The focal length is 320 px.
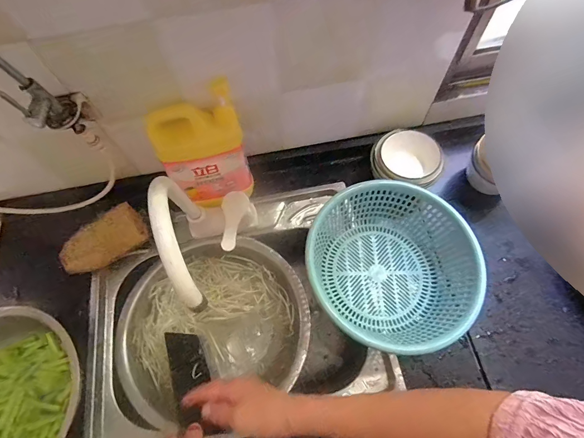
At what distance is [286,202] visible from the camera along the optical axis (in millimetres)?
661

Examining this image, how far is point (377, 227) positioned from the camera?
2.025ft

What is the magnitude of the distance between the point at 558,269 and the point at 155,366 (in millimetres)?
731

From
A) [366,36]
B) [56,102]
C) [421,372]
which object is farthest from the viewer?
[421,372]

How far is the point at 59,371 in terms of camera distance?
1.746 feet

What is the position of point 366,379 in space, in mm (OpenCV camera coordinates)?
(127, 272, 536)

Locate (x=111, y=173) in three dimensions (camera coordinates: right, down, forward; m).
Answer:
(-0.333, -0.084, 0.585)

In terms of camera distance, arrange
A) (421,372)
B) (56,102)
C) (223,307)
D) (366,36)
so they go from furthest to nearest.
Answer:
(223,307) → (421,372) → (366,36) → (56,102)

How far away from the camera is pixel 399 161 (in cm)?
65.8

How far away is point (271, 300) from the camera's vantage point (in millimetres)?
613

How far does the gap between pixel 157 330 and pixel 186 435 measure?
0.238 meters

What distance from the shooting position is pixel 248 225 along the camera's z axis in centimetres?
62.2

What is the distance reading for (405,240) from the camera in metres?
0.611

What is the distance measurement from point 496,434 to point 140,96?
602 mm

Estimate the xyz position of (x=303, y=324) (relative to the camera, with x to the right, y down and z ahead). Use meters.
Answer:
(0.020, 0.189, 0.569)

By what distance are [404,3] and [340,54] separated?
0.366 ft

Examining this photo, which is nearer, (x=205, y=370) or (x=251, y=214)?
(x=205, y=370)

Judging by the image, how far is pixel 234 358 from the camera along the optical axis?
0.561m

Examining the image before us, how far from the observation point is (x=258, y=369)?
0.555 meters

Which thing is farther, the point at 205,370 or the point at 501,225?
the point at 501,225

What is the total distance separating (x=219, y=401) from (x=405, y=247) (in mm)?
414

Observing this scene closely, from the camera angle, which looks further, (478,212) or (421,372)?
(478,212)

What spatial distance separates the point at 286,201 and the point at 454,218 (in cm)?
31.4
